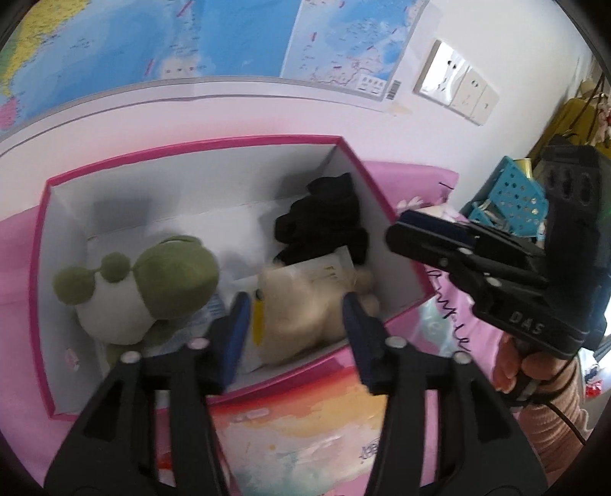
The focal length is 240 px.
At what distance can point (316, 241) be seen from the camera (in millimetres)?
211

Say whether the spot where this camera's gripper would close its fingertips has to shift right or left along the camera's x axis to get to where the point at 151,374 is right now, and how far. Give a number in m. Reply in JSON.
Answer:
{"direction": "left", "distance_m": 0.050}

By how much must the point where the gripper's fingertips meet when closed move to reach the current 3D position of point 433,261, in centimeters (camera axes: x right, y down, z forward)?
(9.0, -2.1, 0.5)

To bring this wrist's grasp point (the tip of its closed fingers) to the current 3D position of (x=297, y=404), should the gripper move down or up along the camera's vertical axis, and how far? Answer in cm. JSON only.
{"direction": "down", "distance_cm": 7.0}

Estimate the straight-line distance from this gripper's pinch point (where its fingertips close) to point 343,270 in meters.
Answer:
0.089

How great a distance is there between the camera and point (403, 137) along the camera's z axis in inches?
11.15

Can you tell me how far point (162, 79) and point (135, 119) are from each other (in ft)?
0.138

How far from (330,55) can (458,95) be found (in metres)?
0.229

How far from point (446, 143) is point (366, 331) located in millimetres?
400

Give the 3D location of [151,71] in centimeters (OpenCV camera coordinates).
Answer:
(-11.0, -12.9, 11.5)

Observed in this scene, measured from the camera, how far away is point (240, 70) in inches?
5.86

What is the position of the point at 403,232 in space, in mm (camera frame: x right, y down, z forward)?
(75, -6, 153)

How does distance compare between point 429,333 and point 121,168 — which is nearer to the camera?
point 121,168

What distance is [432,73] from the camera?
196mm

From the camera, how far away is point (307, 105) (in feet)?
0.667

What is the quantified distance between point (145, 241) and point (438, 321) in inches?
13.23

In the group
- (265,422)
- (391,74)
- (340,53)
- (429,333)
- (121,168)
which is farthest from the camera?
(429,333)

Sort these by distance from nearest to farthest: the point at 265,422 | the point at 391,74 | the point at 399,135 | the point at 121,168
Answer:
the point at 265,422, the point at 121,168, the point at 391,74, the point at 399,135

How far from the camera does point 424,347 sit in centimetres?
21.4

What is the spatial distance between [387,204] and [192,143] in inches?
6.45

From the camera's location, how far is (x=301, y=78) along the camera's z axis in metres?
0.174

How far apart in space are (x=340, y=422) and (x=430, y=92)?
361 mm

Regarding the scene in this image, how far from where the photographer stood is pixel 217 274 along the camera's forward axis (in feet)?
0.494

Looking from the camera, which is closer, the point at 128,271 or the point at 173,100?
the point at 128,271

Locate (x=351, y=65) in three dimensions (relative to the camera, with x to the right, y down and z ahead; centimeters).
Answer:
(5.2, -17.0, 17.4)

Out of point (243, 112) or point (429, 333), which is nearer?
point (243, 112)

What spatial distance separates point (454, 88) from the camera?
0.725ft
